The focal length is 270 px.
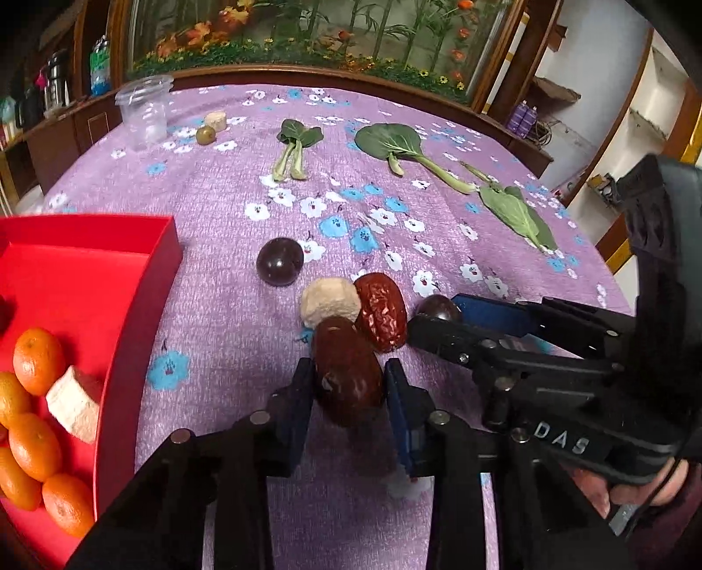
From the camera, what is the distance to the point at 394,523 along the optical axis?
0.295 ft

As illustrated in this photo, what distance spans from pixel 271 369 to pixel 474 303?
124 mm

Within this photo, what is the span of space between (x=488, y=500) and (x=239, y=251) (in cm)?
21.3

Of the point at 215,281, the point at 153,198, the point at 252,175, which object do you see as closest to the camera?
the point at 215,281

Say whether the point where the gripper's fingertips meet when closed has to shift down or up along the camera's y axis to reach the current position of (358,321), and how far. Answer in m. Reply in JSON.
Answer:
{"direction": "up", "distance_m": 0.021}

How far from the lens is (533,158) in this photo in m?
1.185

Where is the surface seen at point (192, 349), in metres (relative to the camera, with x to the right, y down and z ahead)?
(-0.080, 0.027, 0.119)

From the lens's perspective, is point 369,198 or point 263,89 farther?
point 263,89

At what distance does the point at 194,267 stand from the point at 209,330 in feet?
0.155

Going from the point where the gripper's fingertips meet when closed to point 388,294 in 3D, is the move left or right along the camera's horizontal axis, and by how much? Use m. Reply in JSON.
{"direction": "right", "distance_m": 0.020}

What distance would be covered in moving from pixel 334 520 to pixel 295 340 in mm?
92

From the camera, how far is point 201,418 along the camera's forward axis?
3.97 inches

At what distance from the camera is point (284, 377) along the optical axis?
124 mm

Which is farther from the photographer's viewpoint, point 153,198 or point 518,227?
point 518,227

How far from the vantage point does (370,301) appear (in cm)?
13.9

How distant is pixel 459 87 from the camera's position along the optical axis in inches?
39.82

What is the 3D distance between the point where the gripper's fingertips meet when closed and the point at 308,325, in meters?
0.028

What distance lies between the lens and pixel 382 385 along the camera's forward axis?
10.9cm

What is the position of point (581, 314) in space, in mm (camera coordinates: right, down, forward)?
(137, 11, 116)

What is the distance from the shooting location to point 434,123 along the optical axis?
1.614 feet

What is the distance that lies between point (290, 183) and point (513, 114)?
5.131ft

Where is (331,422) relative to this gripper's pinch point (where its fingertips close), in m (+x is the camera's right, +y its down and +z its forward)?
(-0.009, 0.024, -0.015)

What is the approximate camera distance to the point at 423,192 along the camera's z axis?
26.3 centimetres

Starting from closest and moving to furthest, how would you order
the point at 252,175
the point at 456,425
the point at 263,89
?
the point at 456,425
the point at 252,175
the point at 263,89

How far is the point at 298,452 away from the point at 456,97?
156.3 cm

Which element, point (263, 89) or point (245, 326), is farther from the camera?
point (263, 89)

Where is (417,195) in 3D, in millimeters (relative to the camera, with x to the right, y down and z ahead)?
(69, -103, 257)
